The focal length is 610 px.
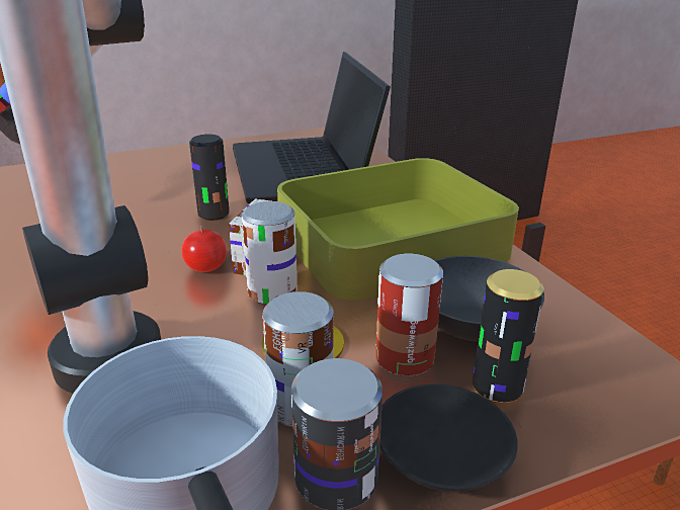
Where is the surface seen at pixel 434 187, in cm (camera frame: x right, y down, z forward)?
(16.5, -11.7, 105.8)

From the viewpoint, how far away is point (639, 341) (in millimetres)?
725

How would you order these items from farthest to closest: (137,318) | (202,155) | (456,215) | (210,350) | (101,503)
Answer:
(456,215) > (202,155) > (137,318) > (210,350) > (101,503)

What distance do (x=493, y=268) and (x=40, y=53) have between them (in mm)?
567

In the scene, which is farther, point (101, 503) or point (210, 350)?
point (210, 350)

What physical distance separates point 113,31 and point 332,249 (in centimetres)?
40.9

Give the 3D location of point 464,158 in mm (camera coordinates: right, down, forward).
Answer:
(585, -452, 2849)

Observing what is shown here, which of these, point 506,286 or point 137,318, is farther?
point 137,318

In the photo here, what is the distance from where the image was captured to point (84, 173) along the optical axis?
52.9 centimetres

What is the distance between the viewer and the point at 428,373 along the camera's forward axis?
669 millimetres

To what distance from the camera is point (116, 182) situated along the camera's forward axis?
114.9cm

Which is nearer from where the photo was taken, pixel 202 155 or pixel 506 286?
pixel 506 286

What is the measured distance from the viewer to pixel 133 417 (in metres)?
0.574

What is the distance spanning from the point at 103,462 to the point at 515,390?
40.4 cm

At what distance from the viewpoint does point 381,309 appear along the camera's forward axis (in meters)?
0.640

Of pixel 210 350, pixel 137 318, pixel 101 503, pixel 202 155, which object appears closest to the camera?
pixel 101 503

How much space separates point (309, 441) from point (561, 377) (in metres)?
0.325

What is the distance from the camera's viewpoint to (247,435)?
0.581 meters

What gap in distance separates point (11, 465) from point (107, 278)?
19.0 centimetres

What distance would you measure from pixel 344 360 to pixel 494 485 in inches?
6.94

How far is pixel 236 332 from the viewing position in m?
0.733

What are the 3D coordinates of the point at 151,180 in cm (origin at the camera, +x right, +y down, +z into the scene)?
(-36.4, -14.3, 115.9)

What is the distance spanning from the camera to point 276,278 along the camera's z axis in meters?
0.763
